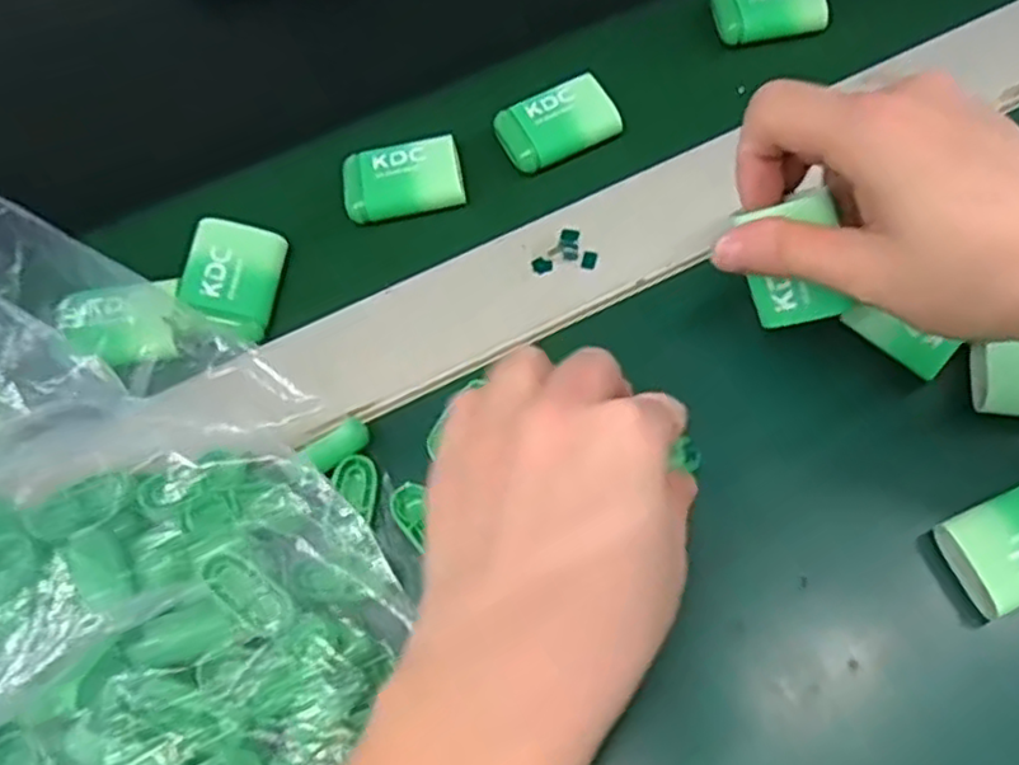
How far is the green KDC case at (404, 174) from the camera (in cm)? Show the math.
Endpoints: (343, 192), (461, 168)
Real size ≈ 5.3 cm
Size in pixels = √((461 − 343)² + (192 − 168)²) = 120 px
Focal length ≈ 800 px
Depth = focal length × real size ÷ size in pixels = 800 × 5.3 ÷ 120 = 35.3 cm
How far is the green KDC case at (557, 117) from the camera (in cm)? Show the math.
Endpoints: (504, 151), (613, 100)
Real size ≈ 5.4 cm
Size in pixels = √((613 − 504)² + (151 − 100)²) = 120 px
Depth = focal length × real size ÷ size in pixels = 800 × 5.4 ÷ 120 = 36.0 cm
